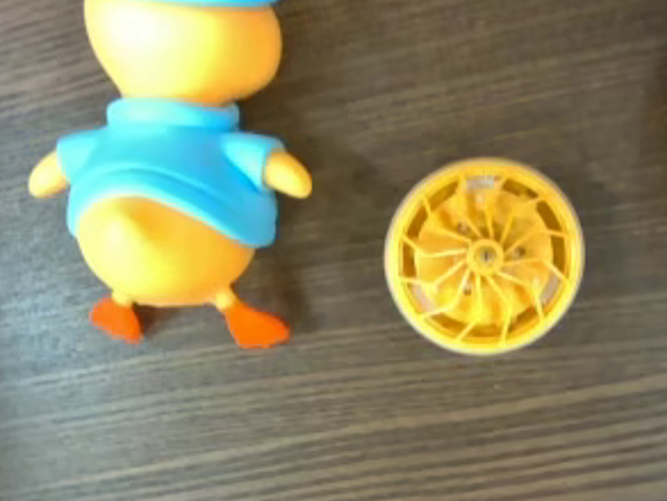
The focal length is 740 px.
Estimate the yellow disc's real width, not how big it looks in the image. [mm] No need to be exact. -> Looks like 52 mm.
